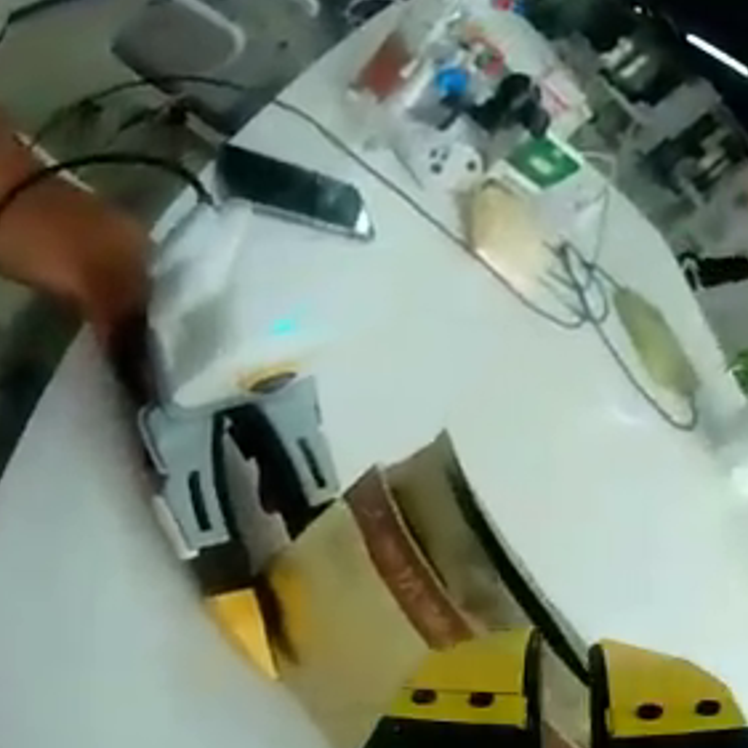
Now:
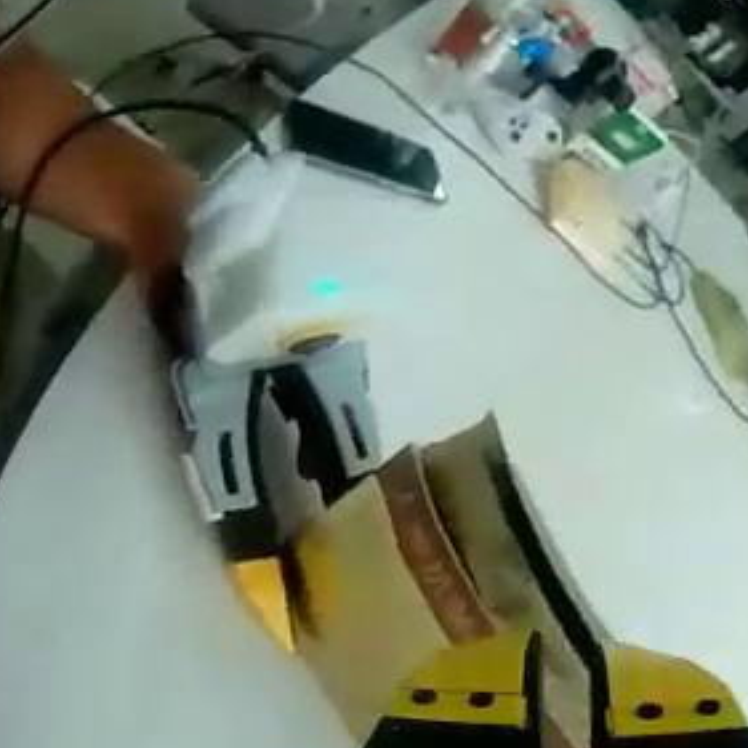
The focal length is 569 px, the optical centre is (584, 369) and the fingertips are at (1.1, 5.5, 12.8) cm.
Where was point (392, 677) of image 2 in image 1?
[388, 680]
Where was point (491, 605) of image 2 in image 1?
[461, 603]
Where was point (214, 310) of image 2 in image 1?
[178, 357]
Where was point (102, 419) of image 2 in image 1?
[70, 465]
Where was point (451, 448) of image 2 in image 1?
[412, 466]
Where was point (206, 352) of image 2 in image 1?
[171, 397]
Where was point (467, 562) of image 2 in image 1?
[436, 567]
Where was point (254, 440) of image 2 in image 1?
[221, 478]
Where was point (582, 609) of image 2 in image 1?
[553, 613]
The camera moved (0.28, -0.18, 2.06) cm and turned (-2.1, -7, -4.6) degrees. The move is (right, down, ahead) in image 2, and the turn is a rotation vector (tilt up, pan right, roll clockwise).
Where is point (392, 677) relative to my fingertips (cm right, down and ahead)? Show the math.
Same point in image 1: (388, 680)
Lens distortion: too large to triangulate
Depth by eye ≈ 17.9 cm
Right of the camera ≈ -7.1 cm
Down from the camera ≈ 11.4 cm
Offset = (right, down, depth) - fingertips = (-7.1, 11.4, 17.9) - (1.1, 5.5, 12.8) = (-8.2, 5.9, 5.1) cm
Is that point where the fingertips would close? no
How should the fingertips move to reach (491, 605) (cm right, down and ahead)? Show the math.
Same point in image 1: (461, 603)
Lens distortion: noticeable, but triangulation still works here
Corrected for the turn = (461, 603) rotated by (2.1, 7, 4.6) degrees = (517, 567)
Disparity in y = 567 - 605 = -38 px
Pixels from centre = 567 - 369 = 198 px
Depth = (focal length * move down - pixels from centre * move ahead) / disparity = (569 * (-0.18) - 198 * 2.06) / (-38) = (-102.42 - 407.88) / (-38) = -510.3 / (-38) = 13.4 cm
Right of the camera ≈ -2.4 cm
Down from the camera ≈ 6.0 cm
Offset = (right, down, depth) - fingertips = (-2.4, 6.0, 13.4) - (1.1, 5.5, 12.8) = (-3.5, 0.5, 0.6) cm
Is that point where the fingertips would close? maybe
